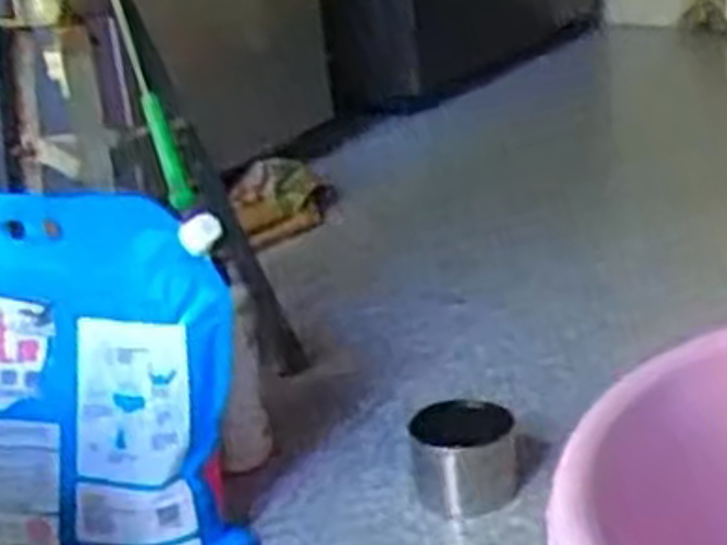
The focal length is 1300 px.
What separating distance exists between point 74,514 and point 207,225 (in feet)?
0.94

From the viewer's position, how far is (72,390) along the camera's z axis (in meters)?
1.09

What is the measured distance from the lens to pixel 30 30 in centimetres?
116.4

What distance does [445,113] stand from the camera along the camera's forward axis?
2.53 metres

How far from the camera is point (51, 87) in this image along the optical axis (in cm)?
120.0

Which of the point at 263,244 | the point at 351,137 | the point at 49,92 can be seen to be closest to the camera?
the point at 49,92

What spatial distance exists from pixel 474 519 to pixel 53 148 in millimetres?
521

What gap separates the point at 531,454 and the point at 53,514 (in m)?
0.44

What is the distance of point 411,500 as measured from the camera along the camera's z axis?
116.2 cm

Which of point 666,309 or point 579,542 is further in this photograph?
point 666,309

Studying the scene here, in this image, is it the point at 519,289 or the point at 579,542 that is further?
the point at 519,289

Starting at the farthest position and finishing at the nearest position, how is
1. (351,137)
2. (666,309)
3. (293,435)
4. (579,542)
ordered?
(351,137) → (666,309) → (293,435) → (579,542)

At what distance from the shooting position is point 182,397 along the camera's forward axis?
40.95 inches

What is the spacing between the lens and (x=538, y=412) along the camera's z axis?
132.6 centimetres

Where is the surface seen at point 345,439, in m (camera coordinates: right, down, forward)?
(-0.017, 0.165, 1.289)

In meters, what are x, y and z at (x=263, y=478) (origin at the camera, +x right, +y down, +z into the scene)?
(-0.092, 0.191, 1.216)

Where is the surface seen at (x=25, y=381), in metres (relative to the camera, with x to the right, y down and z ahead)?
(-0.275, 0.089, 1.092)

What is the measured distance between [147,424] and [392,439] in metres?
0.27

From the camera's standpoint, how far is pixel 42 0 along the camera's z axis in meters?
1.14

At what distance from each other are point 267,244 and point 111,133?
0.56m

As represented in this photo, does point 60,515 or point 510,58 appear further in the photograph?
point 510,58

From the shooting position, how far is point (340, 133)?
2.27 m

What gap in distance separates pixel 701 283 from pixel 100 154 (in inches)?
31.28
